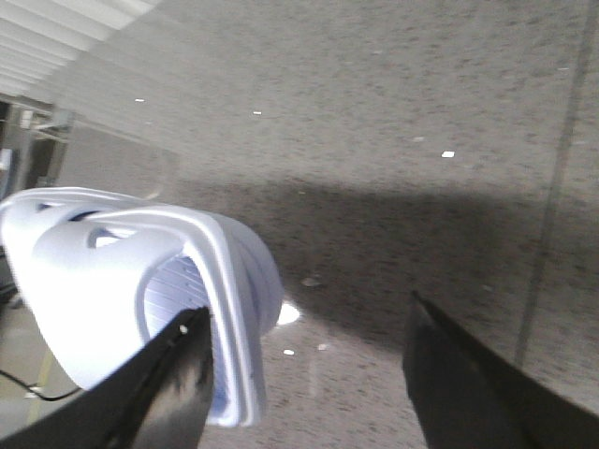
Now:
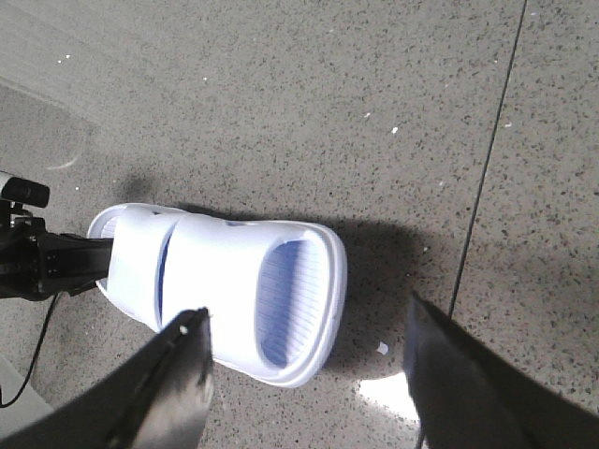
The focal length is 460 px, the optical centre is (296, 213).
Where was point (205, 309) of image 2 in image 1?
on the gripper
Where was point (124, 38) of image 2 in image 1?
[187, 78]
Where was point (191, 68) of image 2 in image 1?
[245, 103]
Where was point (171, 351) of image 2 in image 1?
on the gripper
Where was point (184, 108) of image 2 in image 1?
[240, 143]
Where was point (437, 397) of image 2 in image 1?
on the gripper
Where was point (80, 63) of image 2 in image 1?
[151, 105]
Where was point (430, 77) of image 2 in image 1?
[486, 93]
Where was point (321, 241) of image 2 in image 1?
moved
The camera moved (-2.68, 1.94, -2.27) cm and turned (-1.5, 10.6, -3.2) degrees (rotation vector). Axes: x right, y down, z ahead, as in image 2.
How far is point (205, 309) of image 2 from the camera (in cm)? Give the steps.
Match in image 1: it moves with the camera, so can't triangulate
Depth ≈ 11.5 cm
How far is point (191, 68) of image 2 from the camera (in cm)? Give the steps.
Match in image 1: (245, 103)
Lens distortion: small
With the camera's turn undone = (245, 103) rotated by (1.5, -10.6, 3.2) degrees = (162, 80)
Shift in x = 162 - 191 = -29 px
Pixels from centre = 162 - 296 = -134 px
Depth = (focal length · move right - pixels from centre · move ahead) / shift = (460 · (-2.68) - (-134) · (-2.27)) / (-29) = (-1232.8 - 304.18) / (-29) = -1536.98 / (-29) = 53.0 cm
